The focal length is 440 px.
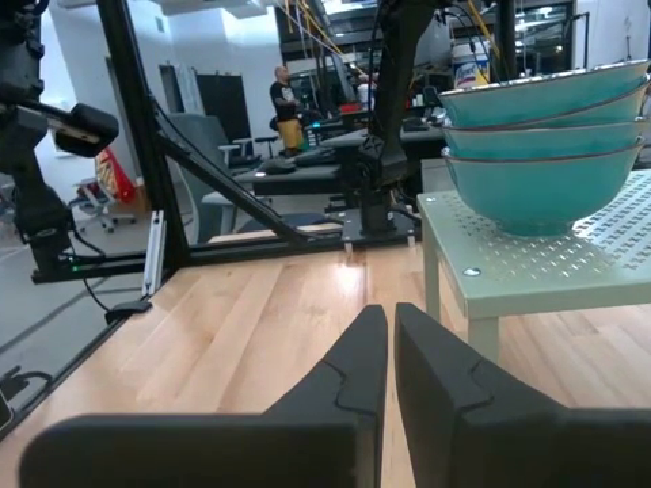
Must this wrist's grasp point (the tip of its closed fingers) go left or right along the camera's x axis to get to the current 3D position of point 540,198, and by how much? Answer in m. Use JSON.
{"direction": "right", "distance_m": 0.104}

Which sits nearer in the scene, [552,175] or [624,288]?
[624,288]

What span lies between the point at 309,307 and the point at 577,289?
40.5 cm

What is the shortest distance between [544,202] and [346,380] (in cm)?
21.6

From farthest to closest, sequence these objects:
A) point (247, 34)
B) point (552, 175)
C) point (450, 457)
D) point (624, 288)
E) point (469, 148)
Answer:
1. point (247, 34)
2. point (469, 148)
3. point (552, 175)
4. point (624, 288)
5. point (450, 457)

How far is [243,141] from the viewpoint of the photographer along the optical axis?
5.140 m

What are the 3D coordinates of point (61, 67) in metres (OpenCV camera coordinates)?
(-2.743, -1.846, 4.709)

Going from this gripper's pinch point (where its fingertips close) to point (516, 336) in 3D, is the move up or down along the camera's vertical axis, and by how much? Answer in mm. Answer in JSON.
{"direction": "down", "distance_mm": 75}

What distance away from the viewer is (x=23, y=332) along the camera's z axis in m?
2.674

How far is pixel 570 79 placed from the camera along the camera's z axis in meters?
0.211

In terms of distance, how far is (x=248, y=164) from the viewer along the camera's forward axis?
4.960 meters

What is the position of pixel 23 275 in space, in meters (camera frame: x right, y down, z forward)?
(-2.508, 0.266, 3.771)

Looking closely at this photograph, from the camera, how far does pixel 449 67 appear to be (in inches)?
52.42

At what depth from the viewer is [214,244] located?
854 mm

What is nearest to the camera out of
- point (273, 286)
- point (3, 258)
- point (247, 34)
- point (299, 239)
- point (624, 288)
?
point (624, 288)

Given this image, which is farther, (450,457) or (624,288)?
(624,288)

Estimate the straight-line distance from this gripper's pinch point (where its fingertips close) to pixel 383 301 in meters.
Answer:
0.456

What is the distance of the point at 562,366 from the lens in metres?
0.381

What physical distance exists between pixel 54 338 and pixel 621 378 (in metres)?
2.824

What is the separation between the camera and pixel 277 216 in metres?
0.792

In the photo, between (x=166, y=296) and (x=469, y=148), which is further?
(x=166, y=296)

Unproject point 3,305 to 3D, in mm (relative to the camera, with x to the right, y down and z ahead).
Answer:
(-2243, 431, 3165)

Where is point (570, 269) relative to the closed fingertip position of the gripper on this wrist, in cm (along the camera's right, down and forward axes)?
(11.1, -0.6, 11.3)

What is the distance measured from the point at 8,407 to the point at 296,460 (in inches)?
20.04

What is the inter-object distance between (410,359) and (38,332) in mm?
3118

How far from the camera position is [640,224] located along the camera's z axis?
0.268m

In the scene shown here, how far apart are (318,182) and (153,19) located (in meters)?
5.185
